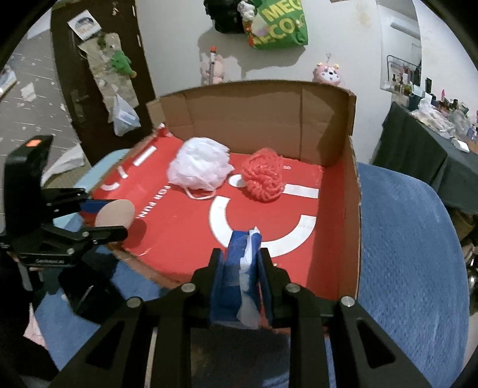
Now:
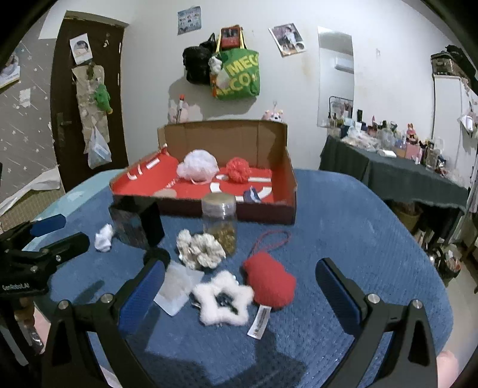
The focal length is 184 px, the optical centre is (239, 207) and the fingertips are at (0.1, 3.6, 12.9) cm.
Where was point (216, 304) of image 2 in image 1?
out of view
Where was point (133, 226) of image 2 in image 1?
[84, 302]
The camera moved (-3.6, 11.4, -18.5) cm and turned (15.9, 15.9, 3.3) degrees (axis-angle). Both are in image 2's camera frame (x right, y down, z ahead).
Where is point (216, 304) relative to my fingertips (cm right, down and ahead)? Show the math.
Same point in image 1: out of view, so can't triangulate
Depth by eye ≈ 16.0 cm
Right of the camera ≈ -2.2 cm
Down from the camera ≈ 9.5 cm
From the fingertips = (right, down, depth) - fingertips = (-2.2, 9.5, 16.0) - (0.1, 3.6, 12.9) = (-2.3, 5.9, 3.1) cm
Would closing now pinch that exact spot? no
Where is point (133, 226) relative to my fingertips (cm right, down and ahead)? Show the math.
Same point in image 1: (84, 302)
Lens distortion: too large to triangulate
Depth by eye ≈ 21.9 cm
Right of the camera ≈ -14.5 cm
Down from the camera ≈ 2.7 cm
From the fingertips = (right, down, depth) - fingertips = (-14.5, 2.7, 21.9) - (0.1, 3.6, 12.9) = (-14.6, -0.9, 9.0) cm
Would closing now pinch that exact spot? no
